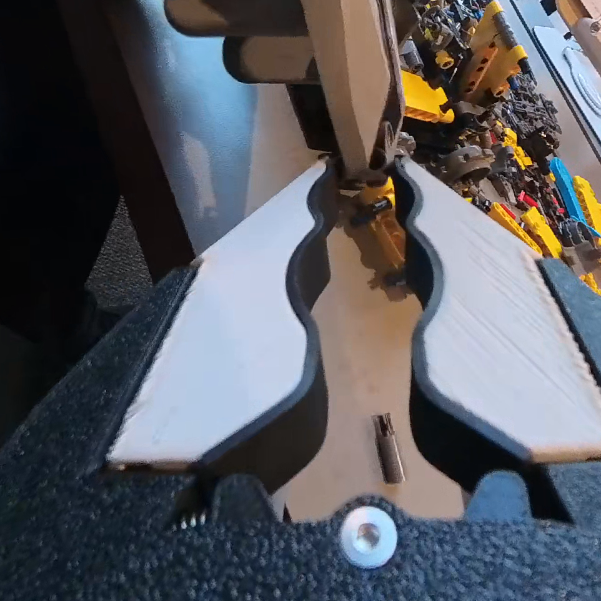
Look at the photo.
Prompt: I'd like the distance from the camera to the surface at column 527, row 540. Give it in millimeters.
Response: Approx. 53mm.

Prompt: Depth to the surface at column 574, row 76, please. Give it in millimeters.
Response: Approx. 625mm.

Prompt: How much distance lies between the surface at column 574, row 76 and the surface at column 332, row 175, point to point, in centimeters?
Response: Approx. 69.2cm.

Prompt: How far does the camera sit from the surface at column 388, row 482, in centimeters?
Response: Approx. 19.7cm.

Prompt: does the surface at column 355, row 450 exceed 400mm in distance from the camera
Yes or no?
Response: No.

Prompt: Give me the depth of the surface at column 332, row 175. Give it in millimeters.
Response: Approx. 124mm.

